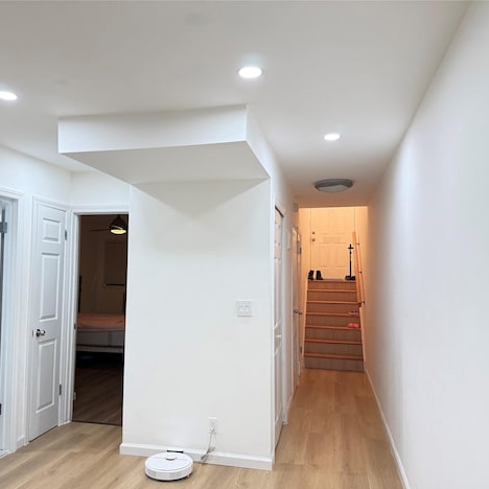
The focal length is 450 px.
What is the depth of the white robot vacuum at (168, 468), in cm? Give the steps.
Opposite edges: (143, 466), (193, 466)
Physical size ≈ 34.8 cm
Size in pixels = 193 − 143 = 50 px
Distance = focal length × physical size / size in pixels = 450 × 34.8 / 50 = 313.2 cm
